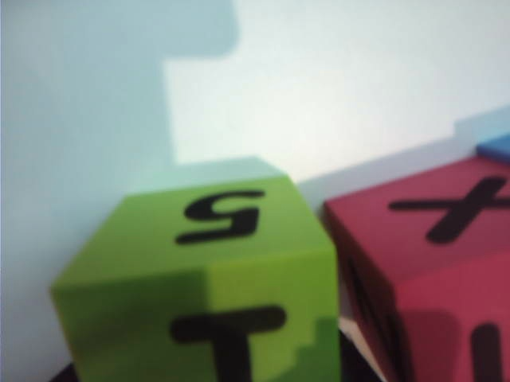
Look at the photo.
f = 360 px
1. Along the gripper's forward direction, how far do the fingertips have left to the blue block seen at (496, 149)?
about 3.6 centimeters
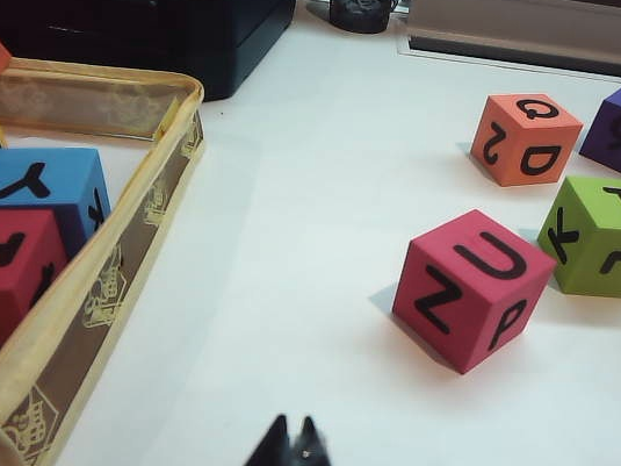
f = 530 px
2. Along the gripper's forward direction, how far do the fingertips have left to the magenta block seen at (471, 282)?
about 12.7 centimeters
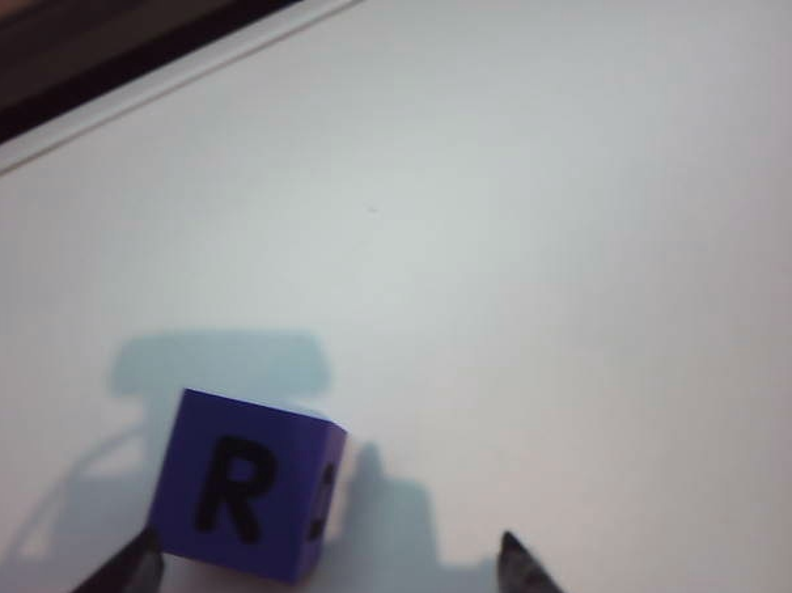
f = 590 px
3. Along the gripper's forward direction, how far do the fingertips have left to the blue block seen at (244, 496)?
about 6.9 centimeters
